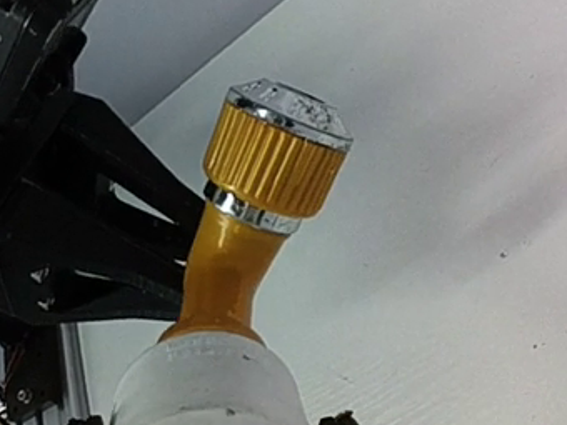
The range from the camera to pixel [421, 100] is 40 cm.
The depth at pixel [496, 394] is 29 cm.
Looking through the camera, pixel [239, 350] is about 10 cm away.
The camera is separated from pixel [549, 40] by 36 cm.
Seen from the camera, pixel [492, 19] lies at a depth of 39 cm.
The depth at pixel [14, 219] is 16 cm.
The depth of pixel [57, 204] is 17 cm.
The distance separating pixel [14, 219] and pixel [549, 40] is roughly 35 cm.
